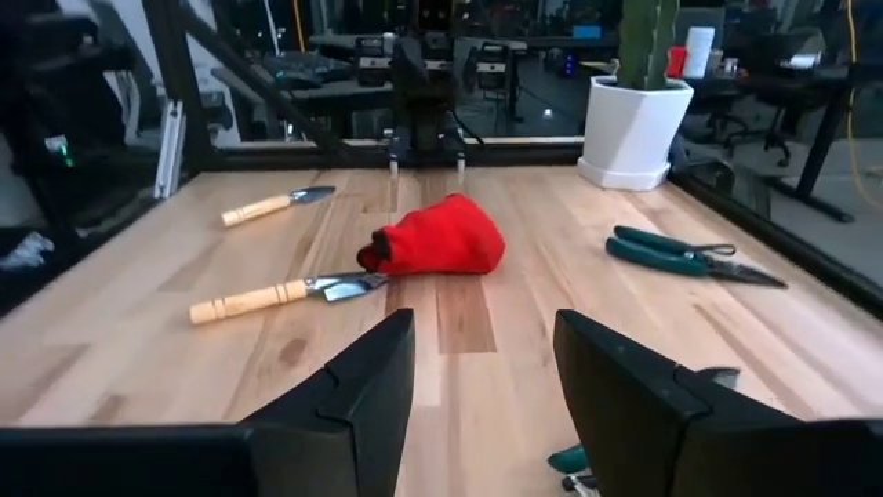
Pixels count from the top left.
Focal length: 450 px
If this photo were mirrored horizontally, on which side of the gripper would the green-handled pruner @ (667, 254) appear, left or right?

left

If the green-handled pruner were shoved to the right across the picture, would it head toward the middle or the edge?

the edge

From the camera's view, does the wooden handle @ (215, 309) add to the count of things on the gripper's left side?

yes

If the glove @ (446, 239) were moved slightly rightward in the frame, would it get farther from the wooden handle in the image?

yes

